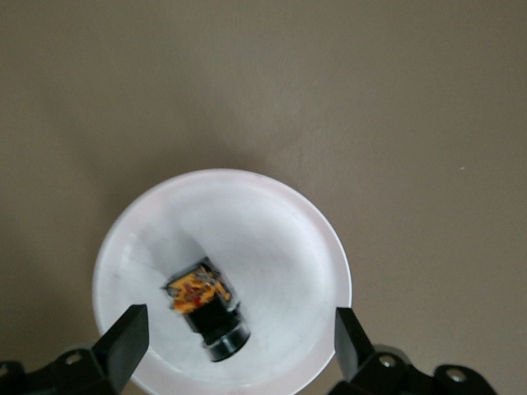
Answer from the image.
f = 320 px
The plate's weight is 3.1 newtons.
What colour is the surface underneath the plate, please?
The surface is a greyish brown.
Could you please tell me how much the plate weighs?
The plate weighs 3.1 newtons.
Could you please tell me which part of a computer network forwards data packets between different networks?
A router
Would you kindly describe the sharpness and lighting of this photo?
Slightly blurry and rather dim
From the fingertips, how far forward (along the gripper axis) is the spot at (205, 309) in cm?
5.1
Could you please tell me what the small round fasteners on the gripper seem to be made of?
They seem to be made of metal.
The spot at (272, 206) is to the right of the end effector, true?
Yes.
